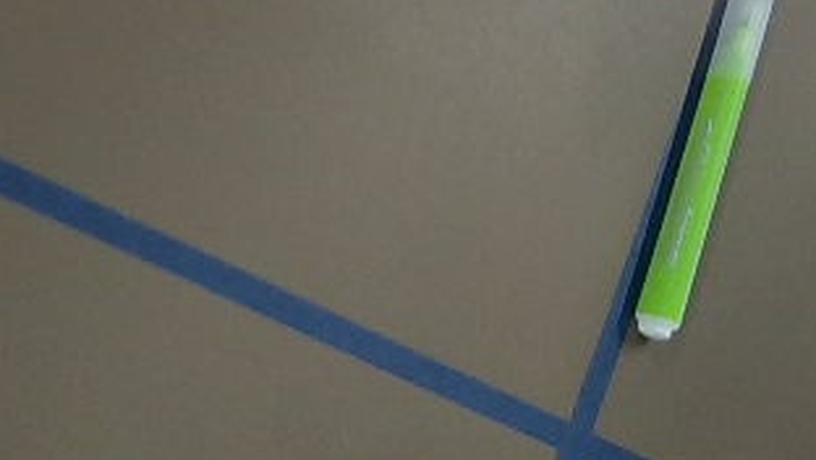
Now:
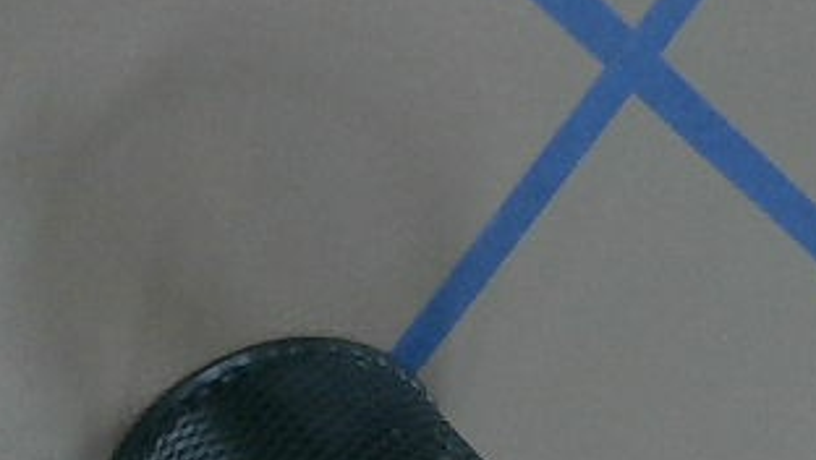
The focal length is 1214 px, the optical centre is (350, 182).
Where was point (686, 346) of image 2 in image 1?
out of view
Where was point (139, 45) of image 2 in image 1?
out of view
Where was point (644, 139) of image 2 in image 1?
out of view
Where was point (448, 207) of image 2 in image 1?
out of view
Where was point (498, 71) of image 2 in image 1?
out of view
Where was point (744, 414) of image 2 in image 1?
out of view
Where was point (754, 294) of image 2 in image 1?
out of view
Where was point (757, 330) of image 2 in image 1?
out of view
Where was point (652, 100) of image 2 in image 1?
out of view
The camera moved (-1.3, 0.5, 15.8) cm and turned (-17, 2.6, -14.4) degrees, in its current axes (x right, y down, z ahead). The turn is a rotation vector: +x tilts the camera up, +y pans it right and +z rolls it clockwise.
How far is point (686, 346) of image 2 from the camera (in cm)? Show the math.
Same point in image 1: out of view, so can't triangulate
Depth by eye ≈ 30.1 cm
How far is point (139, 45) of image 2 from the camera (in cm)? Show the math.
Same point in image 1: out of view, so can't triangulate
Depth by eye ≈ 22.0 cm
